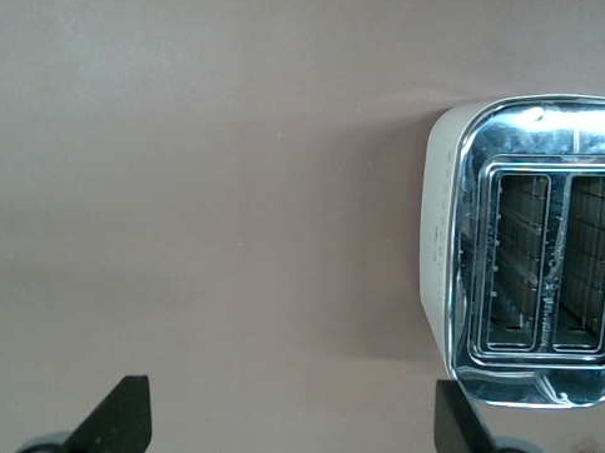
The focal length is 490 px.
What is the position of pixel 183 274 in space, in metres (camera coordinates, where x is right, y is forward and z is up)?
(-0.140, 0.585, -0.057)

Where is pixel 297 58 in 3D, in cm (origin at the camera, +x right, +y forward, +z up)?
(-0.5, 52.0, 18.3)

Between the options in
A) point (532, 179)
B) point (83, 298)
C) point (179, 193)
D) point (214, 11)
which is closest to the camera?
point (532, 179)

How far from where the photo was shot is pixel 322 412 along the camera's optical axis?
0.606m

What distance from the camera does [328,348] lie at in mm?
588

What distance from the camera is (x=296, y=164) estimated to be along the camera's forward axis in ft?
1.787

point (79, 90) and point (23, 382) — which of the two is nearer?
point (79, 90)

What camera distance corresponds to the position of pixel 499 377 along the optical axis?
15.15 inches

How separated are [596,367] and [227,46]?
1.528 feet

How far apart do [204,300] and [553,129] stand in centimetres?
42.1

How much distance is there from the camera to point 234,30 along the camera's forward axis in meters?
0.521

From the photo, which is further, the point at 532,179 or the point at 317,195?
the point at 317,195

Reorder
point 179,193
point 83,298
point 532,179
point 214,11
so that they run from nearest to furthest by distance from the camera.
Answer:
1. point 532,179
2. point 214,11
3. point 179,193
4. point 83,298

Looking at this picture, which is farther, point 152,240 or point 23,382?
point 23,382

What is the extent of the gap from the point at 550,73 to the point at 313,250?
1.062ft

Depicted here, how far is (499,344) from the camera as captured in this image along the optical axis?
38.3 cm

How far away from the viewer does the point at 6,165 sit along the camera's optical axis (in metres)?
0.576

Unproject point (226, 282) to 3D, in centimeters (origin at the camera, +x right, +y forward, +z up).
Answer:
(-9.0, 58.2, -6.6)

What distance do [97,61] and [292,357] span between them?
407 millimetres

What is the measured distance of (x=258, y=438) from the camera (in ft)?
2.041

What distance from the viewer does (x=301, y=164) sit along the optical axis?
0.544 metres

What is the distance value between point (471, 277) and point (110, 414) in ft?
0.987

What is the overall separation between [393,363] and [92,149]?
17.06 inches
